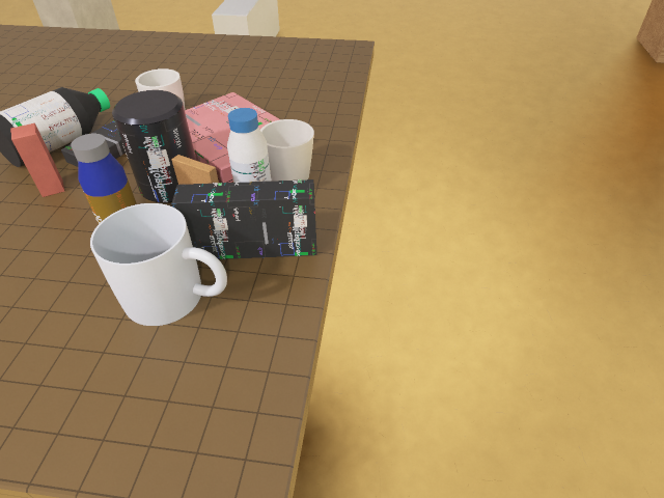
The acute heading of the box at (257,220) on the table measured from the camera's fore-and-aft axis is 88 degrees.
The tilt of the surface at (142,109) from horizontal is 0 degrees.
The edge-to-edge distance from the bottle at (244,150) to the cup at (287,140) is 0.4 inches.
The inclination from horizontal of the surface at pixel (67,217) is 0 degrees.
